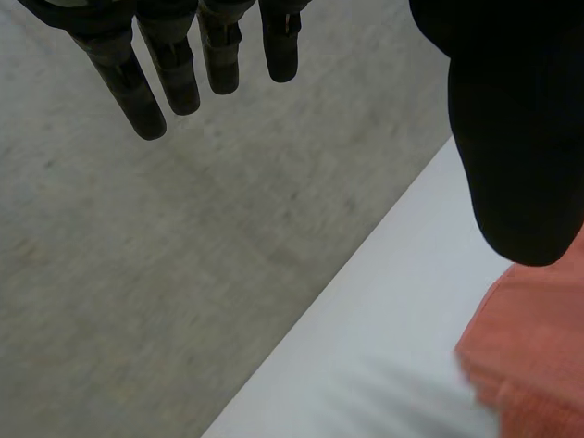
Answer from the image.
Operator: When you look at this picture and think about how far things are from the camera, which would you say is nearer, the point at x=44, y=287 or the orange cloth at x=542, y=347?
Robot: The orange cloth at x=542, y=347 is the nearer one.
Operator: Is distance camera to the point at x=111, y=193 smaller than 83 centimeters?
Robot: yes
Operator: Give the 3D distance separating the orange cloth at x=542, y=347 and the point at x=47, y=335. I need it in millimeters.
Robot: About 634 millimeters, straight-line.
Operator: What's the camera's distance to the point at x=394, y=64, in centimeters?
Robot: Looks like 83.7 centimeters.
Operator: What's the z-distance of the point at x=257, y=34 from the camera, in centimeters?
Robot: Roughly 73.4 centimeters.
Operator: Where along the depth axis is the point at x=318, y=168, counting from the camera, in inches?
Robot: Roughly 29.1 inches from the viewpoint.
